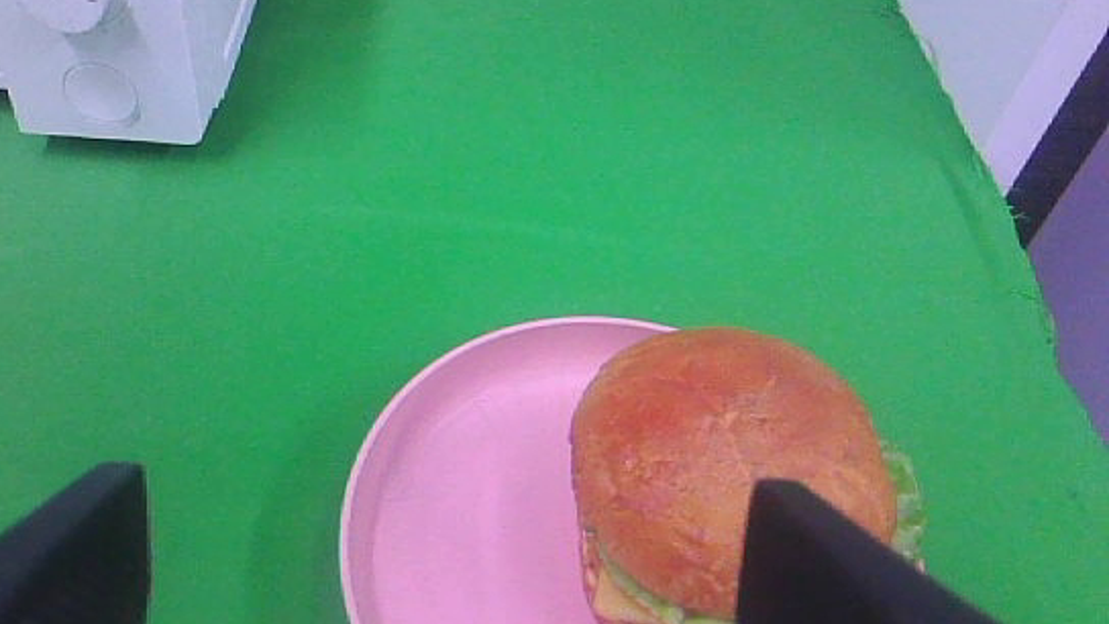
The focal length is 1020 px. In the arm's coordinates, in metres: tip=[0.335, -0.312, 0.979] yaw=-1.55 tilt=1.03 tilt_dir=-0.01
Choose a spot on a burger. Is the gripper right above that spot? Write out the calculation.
Burger: pixel (726, 508)
Where the gripper would land: below the picture
Gap right in the picture ≈ 0.094 m
Gap up in the picture ≈ 0.083 m
Picture right, in the arm's axes = (cos(yaw), sin(yaw)) = (cos(-1.55), sin(-1.55)) = (0.021, -1.000)
Picture up, in the arm's axes = (-sin(yaw), cos(yaw)) = (1.000, 0.021)
Move = gap right × picture right + gap up × picture up = 0.094 × (0.021, -1.000) + 0.083 × (1.000, 0.021) = (0.085, -0.092) m
New position = tip + move = (0.335, -0.312) + (0.085, -0.092) = (0.420, -0.404) m
Length of the move = √(0.085² + (-0.092)²) = 0.125 m
Lined up (within 0.02 m)? 0.125 ≥ 0.02, so no
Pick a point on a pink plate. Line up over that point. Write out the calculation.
Pink plate: pixel (457, 588)
Where the gripper would land: below the picture
Gap right in the picture ≈ 0.020 m
Gap up in the picture ≈ 0.091 m
Picture right, in the arm's axes = (cos(yaw), sin(yaw)) = (cos(-1.55), sin(-1.55)) = (0.021, -1.000)
Picture up, in the arm's axes = (-sin(yaw), cos(yaw)) = (1.000, 0.021)
Move = gap right × picture right + gap up × picture up = 0.020 × (0.021, -1.000) + 0.091 × (1.000, 0.021) = (0.091, -0.018) m
New position = tip + move = (0.335, -0.312) + (0.091, -0.018) = (0.426, -0.330) m
Length of the move = √(0.091² + (-0.018)²) = 0.093 m
Lined up before the move (within 0.02 m)? 0.093 ≥ 0.02, so no
